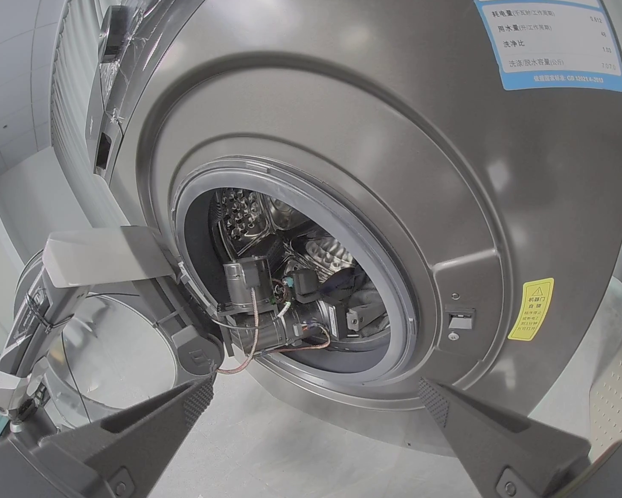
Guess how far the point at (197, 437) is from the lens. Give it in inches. ~21.1 in
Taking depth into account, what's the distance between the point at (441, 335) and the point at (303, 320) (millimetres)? ~172 mm
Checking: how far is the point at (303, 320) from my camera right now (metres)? ~0.278 m
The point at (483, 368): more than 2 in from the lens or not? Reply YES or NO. YES
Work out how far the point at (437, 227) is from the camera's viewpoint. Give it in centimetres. ~11.3 cm
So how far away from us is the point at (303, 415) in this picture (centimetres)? ~52.5 cm
